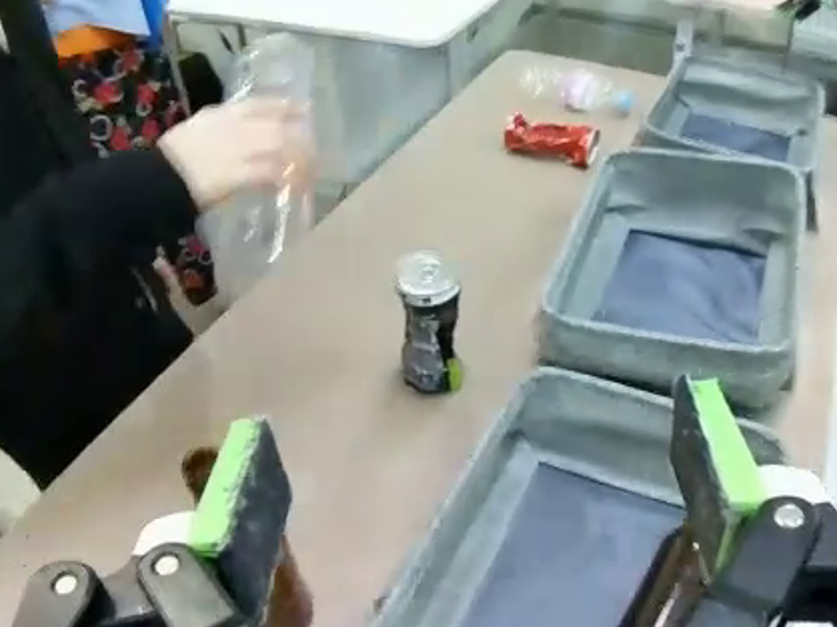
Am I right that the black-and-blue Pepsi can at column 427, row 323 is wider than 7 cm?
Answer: no
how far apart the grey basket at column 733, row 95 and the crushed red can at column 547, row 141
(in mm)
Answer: roughly 324 mm
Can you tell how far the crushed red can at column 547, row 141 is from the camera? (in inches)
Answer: It's roughly 37.0 in from the lens.
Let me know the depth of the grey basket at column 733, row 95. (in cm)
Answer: That's 102.4 cm.
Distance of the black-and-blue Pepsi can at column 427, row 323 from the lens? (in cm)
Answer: The camera is 58.3 cm from the black-and-blue Pepsi can at column 427, row 323.
